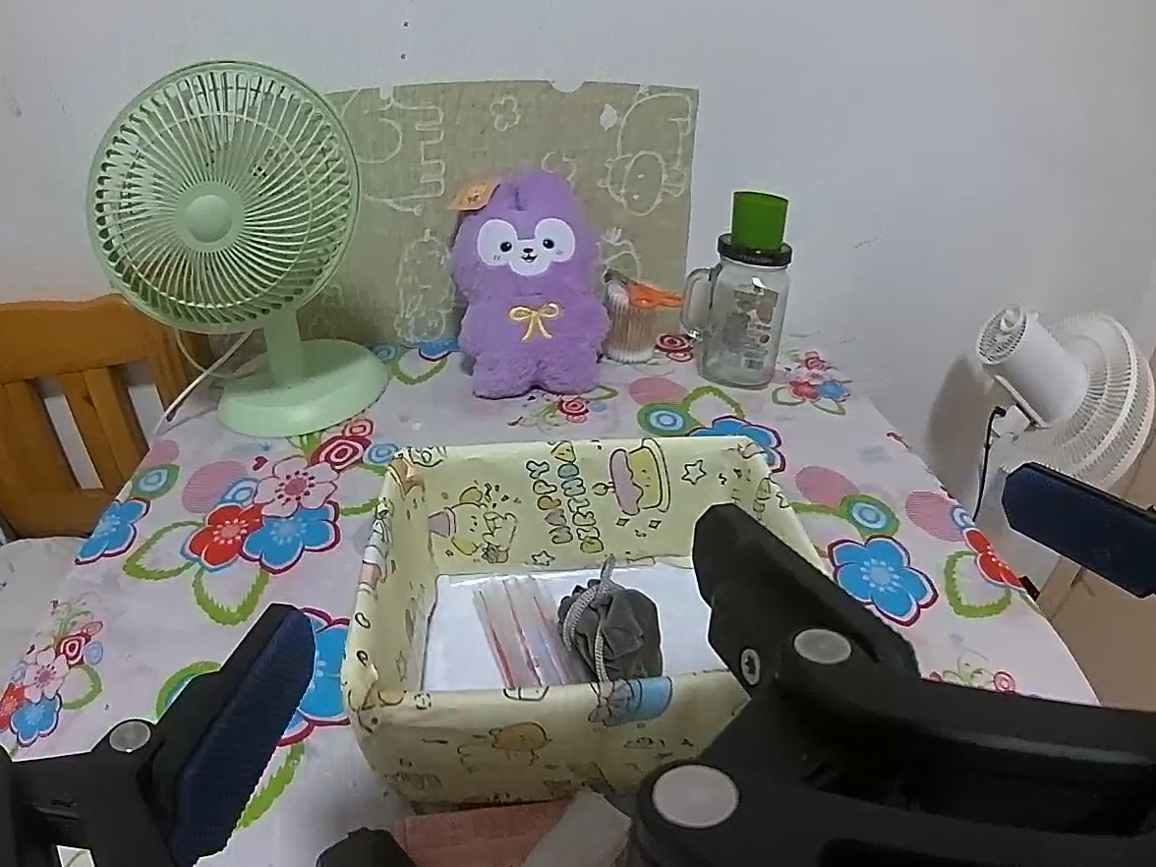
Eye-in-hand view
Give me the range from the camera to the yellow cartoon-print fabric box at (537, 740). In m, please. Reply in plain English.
The yellow cartoon-print fabric box at (537, 740) sits 0.197 meters from the camera.
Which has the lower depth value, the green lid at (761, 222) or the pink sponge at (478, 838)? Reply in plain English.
Between the green lid at (761, 222) and the pink sponge at (478, 838), the lens is nearest to the pink sponge.
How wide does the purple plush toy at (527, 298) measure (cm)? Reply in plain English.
The purple plush toy at (527, 298) has a width of 13.4 centimeters.
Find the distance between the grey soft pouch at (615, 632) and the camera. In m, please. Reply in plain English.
The grey soft pouch at (615, 632) is at a depth of 0.259 meters.
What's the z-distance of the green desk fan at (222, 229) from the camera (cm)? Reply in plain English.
The depth of the green desk fan at (222, 229) is 35.8 centimeters.
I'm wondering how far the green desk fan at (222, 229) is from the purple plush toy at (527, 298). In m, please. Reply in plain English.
The 3D distance between the purple plush toy at (527, 298) and the green desk fan at (222, 229) comes to 0.268 meters.
